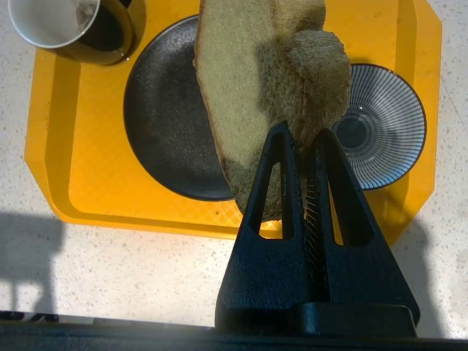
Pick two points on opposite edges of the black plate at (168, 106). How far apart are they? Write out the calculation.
Real size ≈ 17.5 cm
Opposite edges: (155, 38), (185, 196)
Apparent size = √((185 - 155)² + (196 - 38)²) = 161 px
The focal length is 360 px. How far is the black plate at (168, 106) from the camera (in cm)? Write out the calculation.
Distance = focal length × real size / apparent size = 360 × 17.5 / 161 = 39.1 cm
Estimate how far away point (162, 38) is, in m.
0.394
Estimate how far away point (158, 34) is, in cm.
39.3
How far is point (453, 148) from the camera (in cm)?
38.1
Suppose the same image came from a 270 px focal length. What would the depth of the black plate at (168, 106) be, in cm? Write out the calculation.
Distance = focal length × real size / apparent size = 270 × 17.5 / 161 = 29.3 cm
